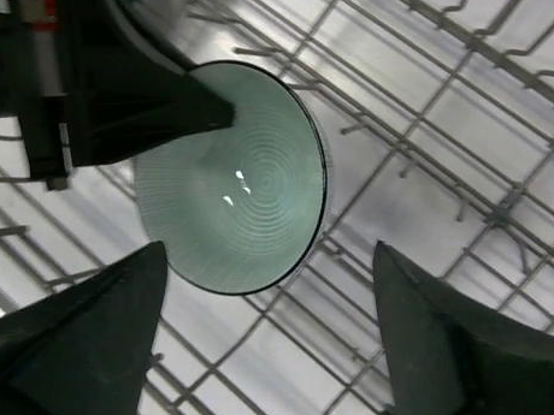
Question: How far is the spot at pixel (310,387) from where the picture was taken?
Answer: 0.414 m

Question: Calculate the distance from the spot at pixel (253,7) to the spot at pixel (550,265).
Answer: 0.316 m

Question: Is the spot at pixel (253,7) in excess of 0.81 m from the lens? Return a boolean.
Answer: false

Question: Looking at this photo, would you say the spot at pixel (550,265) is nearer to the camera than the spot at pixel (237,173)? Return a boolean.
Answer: false

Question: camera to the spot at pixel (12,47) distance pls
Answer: 0.154 m

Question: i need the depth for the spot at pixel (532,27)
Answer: 0.341 m

